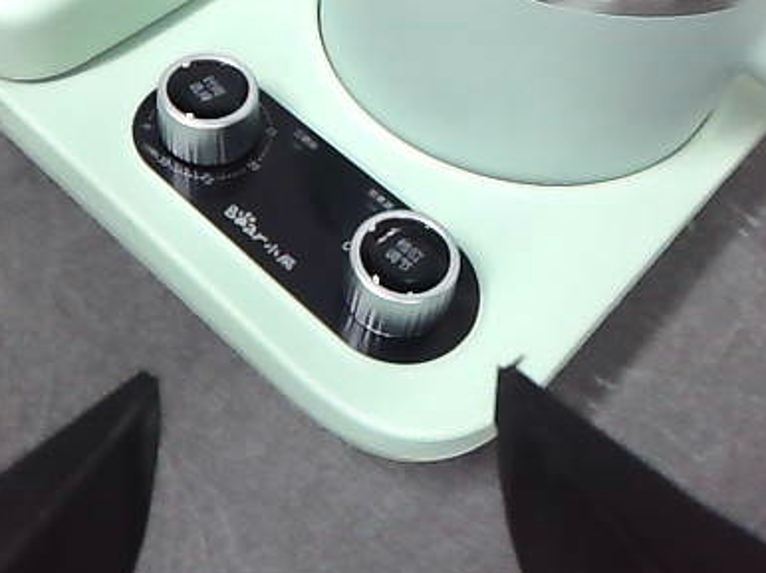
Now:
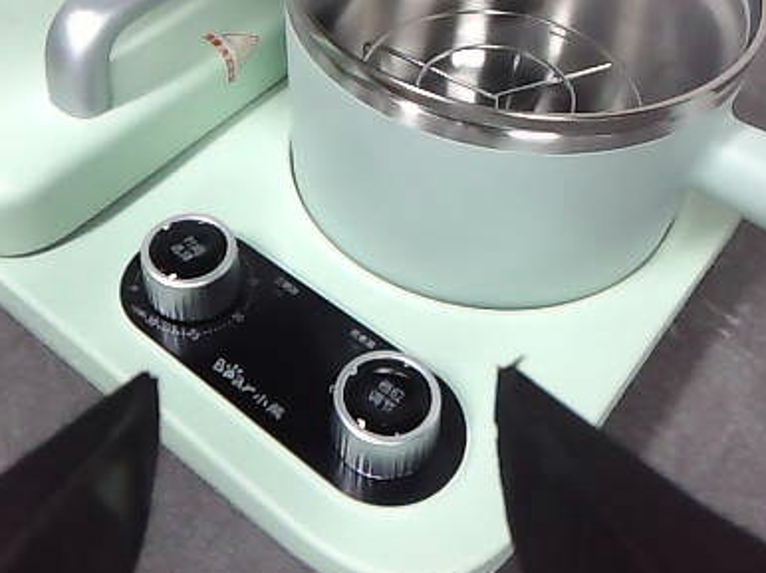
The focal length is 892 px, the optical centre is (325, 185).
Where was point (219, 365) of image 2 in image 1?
[231, 212]
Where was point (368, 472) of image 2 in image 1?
[377, 329]
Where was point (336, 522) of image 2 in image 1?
[339, 374]
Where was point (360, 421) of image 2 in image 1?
[375, 277]
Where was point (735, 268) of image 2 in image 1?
[761, 171]
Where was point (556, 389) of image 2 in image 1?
[574, 267]
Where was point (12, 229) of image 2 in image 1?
[22, 51]
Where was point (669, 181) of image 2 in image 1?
[721, 59]
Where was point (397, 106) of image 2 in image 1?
out of view
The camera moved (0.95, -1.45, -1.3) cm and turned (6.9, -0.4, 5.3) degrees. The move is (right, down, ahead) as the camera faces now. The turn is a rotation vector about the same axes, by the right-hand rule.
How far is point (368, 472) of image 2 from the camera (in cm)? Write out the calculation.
In image 1: (377, 329)
Lens distortion: small
With the camera's turn undone = (377, 329) rotated by (-6.9, 0.4, -5.3) degrees = (403, 436)
Shift in y = 436 − 472 = -36 px
Pixels from centre = 436 − 185 = 251 px
Depth = (focal length × move down − pixels from centre × move ahead) / shift = (892 × (-1.45) − 251 × (-1.3)) / (-36) = (-1293.4 − (-326.3)) / (-36) = -967.1 / (-36) = 26.9 cm
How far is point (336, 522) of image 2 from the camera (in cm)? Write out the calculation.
In image 1: (339, 374)
Lens distortion: small
With the camera's turn undone = (339, 374) rotated by (-6.9, 0.4, -5.3) degrees = (369, 487)
Shift in y = 487 − 522 = -35 px
Pixels from centre = 487 − 185 = 302 px
Depth = (focal length × move down − pixels from centre × move ahead) / shift = (892 × (-1.45) − 302 × (-1.3)) / (-35) = (-1293.4 − (-392.6)) / (-35) = -900.8 / (-35) = 25.7 cm
